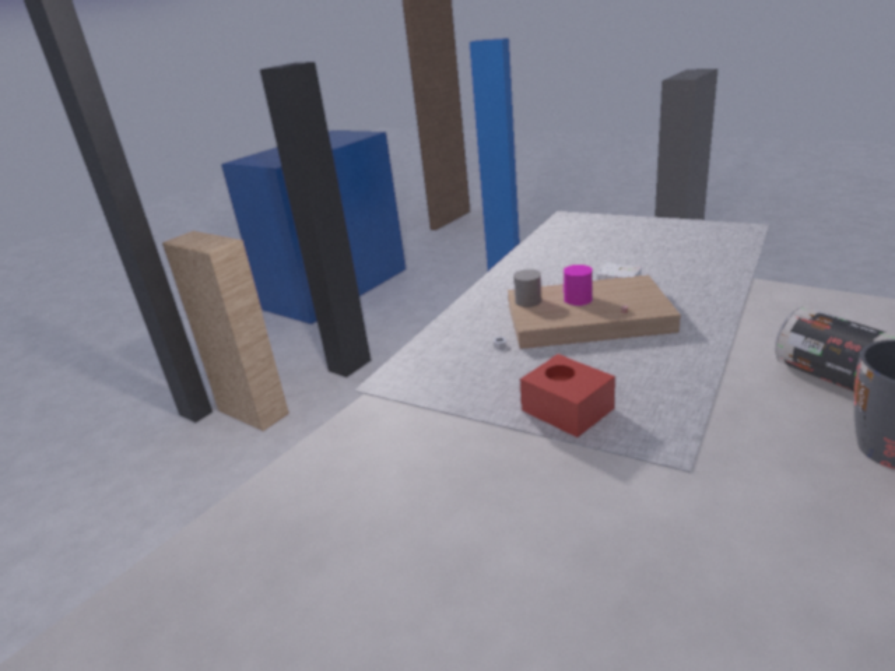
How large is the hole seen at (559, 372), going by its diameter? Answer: 3.2 centimeters.
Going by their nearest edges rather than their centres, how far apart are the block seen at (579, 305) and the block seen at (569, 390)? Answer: 8.7 centimeters.
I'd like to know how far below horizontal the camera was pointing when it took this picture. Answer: 28°.
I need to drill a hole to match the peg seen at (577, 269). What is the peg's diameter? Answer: 3.8 centimeters.
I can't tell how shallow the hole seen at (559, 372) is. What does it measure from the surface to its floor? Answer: 1.5 centimeters.
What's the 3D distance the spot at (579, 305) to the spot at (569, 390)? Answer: 21.9 centimeters.
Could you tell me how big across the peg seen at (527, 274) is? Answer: 3.7 centimeters.
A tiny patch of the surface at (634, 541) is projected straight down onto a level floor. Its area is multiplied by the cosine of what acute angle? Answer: 0°.
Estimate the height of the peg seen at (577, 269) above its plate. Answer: 4.3 centimeters.
